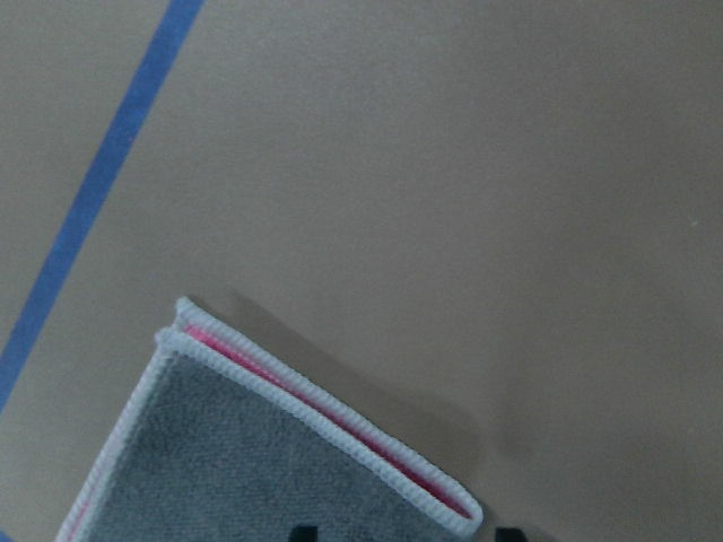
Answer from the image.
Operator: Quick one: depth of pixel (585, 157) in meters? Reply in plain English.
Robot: The range from the camera to pixel (585, 157) is 0.149 m.
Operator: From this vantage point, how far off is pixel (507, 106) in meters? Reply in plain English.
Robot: The camera sees pixel (507, 106) at a depth of 0.152 m.
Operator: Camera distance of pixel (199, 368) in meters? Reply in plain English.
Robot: From the lens, pixel (199, 368) is about 0.177 m away.
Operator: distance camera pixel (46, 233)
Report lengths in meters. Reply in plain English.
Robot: Pixel (46, 233) appears at a camera distance of 0.187 m.
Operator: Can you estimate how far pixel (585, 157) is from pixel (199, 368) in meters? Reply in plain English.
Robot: From pixel (199, 368) to pixel (585, 157) it is 0.139 m.
